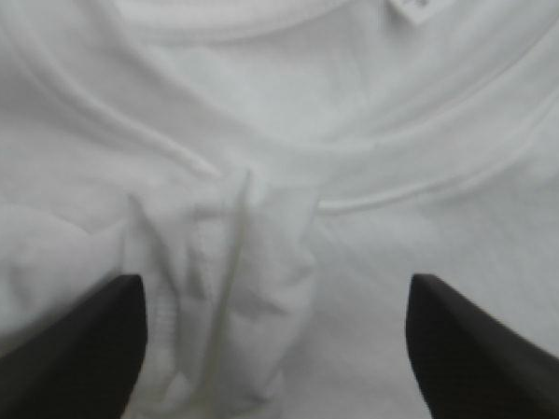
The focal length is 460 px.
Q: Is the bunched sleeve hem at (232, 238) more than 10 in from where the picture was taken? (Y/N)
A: N
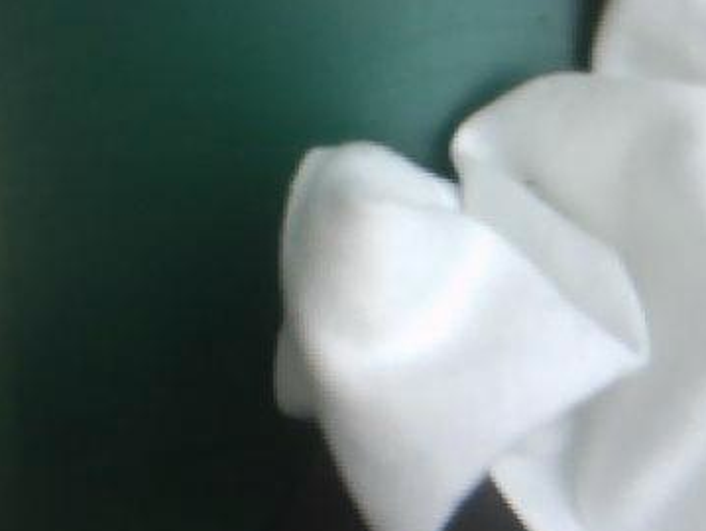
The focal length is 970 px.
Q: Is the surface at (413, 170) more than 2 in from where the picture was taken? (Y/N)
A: Y
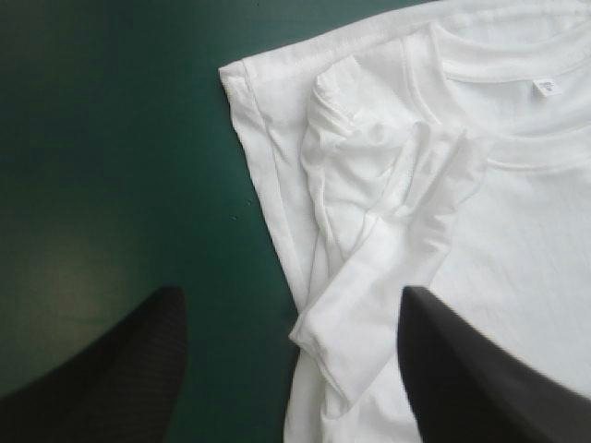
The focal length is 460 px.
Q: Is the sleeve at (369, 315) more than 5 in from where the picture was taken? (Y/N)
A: Y
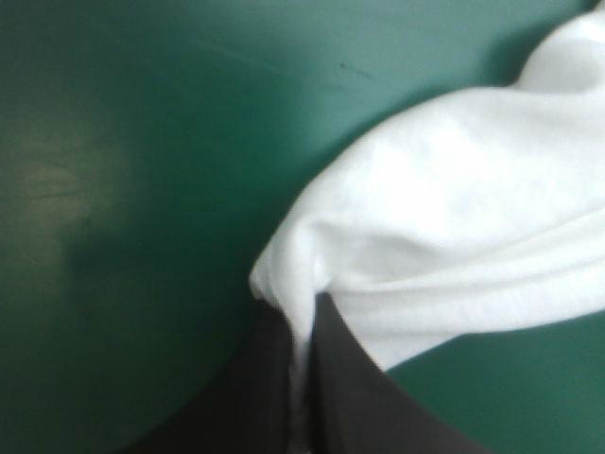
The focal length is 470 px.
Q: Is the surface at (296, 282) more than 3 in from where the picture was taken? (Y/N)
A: Y
